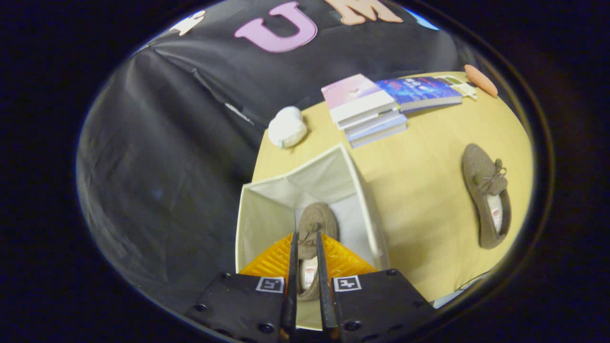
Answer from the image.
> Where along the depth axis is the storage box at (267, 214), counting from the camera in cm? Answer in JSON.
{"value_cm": 31.7}
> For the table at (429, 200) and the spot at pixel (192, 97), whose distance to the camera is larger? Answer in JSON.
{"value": "spot at pixel (192, 97)"}
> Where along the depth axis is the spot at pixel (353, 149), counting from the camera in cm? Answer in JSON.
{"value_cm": 41.7}
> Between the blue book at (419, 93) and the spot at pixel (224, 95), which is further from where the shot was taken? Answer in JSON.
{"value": "spot at pixel (224, 95)"}
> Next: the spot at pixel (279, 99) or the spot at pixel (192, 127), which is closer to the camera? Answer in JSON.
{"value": "spot at pixel (192, 127)"}
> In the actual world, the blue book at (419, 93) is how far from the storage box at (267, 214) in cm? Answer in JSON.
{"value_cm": 55.9}
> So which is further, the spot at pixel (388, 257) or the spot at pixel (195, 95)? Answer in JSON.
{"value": "spot at pixel (195, 95)"}
